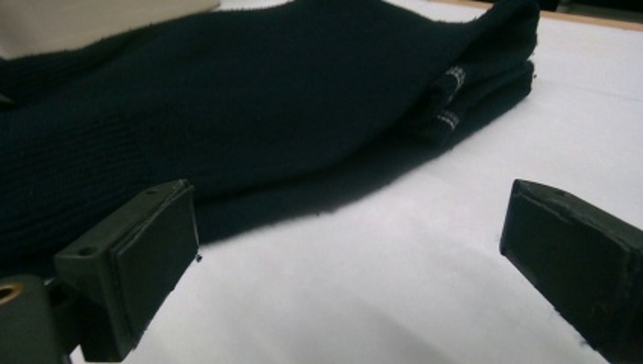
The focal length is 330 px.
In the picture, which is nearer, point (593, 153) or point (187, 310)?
point (187, 310)

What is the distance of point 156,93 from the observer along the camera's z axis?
0.176 m

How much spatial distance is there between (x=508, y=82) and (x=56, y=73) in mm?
308

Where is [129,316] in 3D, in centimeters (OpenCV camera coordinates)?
(-3.8, 2.7, 6.6)

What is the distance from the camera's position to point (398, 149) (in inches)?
7.39

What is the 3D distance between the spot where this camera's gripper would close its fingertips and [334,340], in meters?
0.050

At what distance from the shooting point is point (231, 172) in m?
0.162

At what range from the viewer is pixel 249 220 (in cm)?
15.8

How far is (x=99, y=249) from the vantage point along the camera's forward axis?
0.198ft

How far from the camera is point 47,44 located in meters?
0.308

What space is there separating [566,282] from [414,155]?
4.72 inches

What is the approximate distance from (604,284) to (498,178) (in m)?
0.120

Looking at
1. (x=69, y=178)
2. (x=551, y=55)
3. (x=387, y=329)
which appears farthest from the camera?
(x=551, y=55)

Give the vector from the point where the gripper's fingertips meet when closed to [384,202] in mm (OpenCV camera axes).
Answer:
(24, 2, 55)

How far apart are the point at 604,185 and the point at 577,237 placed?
0.137 meters

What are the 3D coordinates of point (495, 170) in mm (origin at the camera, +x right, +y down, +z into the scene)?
(97, -7, 181)

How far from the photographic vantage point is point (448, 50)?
0.607ft

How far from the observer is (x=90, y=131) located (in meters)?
0.156

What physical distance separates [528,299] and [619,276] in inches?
2.95

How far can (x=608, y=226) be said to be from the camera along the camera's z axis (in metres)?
0.067

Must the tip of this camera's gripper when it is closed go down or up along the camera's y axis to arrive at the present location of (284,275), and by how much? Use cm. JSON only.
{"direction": "down", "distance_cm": 3.1}

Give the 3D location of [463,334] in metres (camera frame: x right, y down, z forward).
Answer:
(0.052, 0.055, 0.120)

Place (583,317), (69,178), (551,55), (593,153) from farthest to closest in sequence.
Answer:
(551,55) > (593,153) > (69,178) > (583,317)

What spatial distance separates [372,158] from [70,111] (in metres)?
0.157

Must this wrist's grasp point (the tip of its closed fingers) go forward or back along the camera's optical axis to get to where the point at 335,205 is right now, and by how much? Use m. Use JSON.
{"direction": "forward", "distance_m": 0.054}

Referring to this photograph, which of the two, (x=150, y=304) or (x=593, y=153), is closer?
(x=150, y=304)

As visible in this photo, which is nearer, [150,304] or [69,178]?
[150,304]
